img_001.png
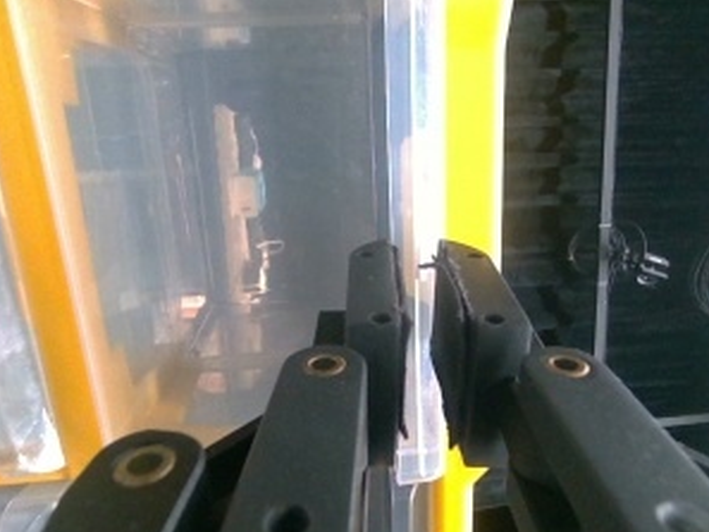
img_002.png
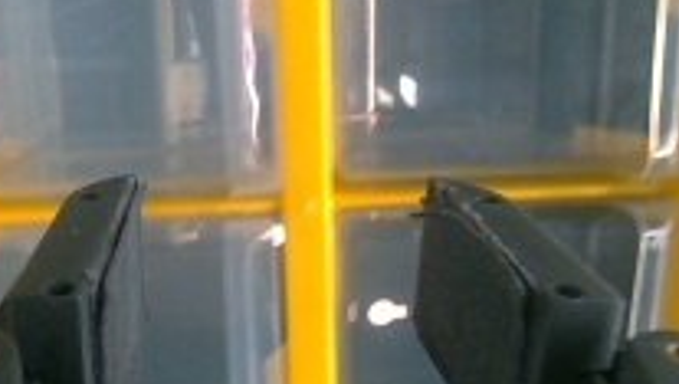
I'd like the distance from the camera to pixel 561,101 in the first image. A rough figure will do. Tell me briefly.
That's 2.1 m.
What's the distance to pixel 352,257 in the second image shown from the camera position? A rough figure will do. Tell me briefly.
It's about 0.2 m away.
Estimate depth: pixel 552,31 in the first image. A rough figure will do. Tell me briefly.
Pixel 552,31 in the first image sits about 2.1 m away.
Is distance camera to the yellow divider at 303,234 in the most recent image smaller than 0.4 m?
Yes
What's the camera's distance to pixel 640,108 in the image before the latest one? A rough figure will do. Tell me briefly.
2.1 m from the camera.
